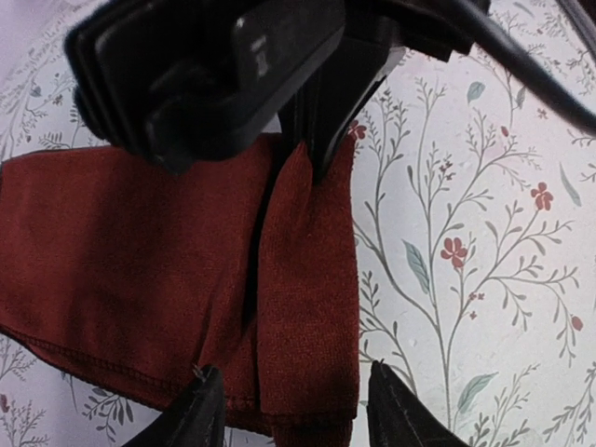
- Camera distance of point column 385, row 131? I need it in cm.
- 17.7 centimetres
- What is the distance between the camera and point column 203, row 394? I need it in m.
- 0.072 metres
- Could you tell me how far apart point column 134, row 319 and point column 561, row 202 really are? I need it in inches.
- 10.0 inches
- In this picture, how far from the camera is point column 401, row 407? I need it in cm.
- 6.6 centimetres
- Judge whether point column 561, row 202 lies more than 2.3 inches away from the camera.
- yes
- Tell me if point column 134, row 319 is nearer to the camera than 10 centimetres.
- no
